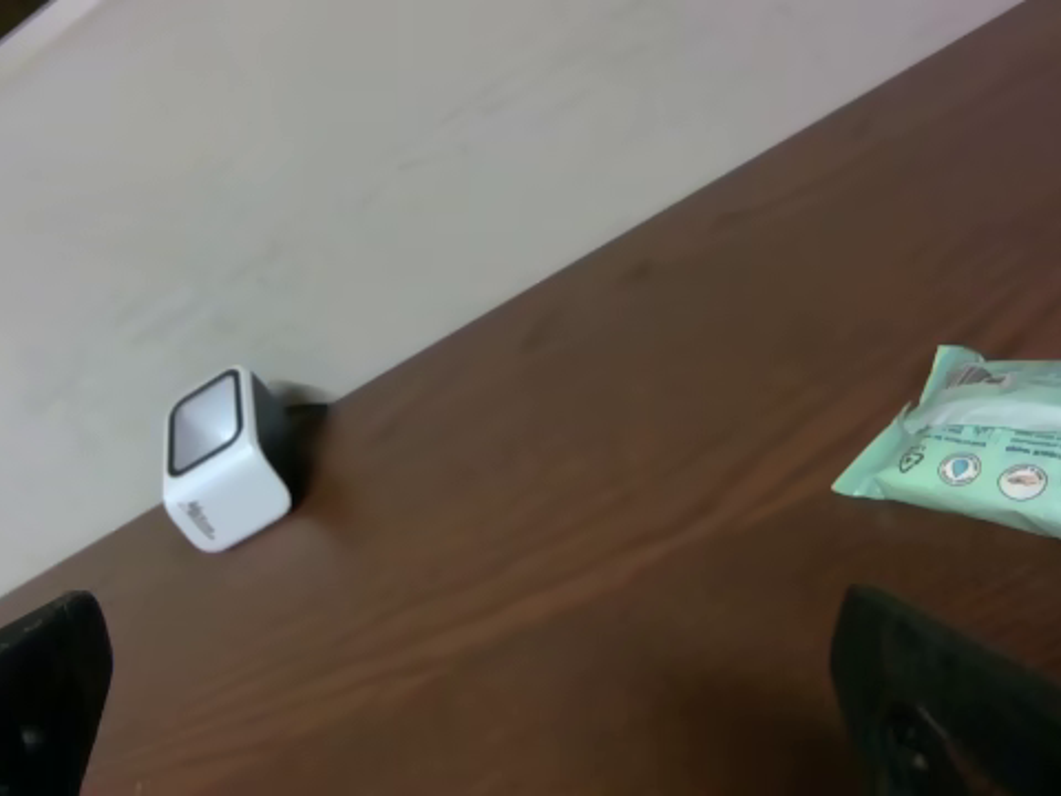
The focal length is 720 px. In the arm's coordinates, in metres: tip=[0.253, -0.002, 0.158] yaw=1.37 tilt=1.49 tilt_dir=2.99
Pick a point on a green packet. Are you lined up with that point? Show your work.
Green packet: pixel (1031, 449)
Spot straight below the gripper: below the picture
Gap right in the picture: about 0.126 m
Gap up in the picture: about 0.127 m
Picture right, in the arm's axes = (cos(yaw), sin(yaw)) = (cos(1.37), sin(1.37)) = (0.199, 0.980)
Picture up, in the arm's axes = (-sin(yaw), cos(yaw)) = (-0.980, 0.199)
Move = gap right * picture right + gap up * picture up = 0.126 * (0.199, 0.980) + 0.127 * (-0.980, 0.199) = (-0.099, 0.149) m
Target = tip + move = (0.253, -0.002) + (-0.099, 0.149) = (0.154, 0.147) m
Distance to move = sqrt((-0.099)^2 + 0.149^2) = 0.179 m
Lined up (within 0.02 m)? 0.179 >= 0.02, so no
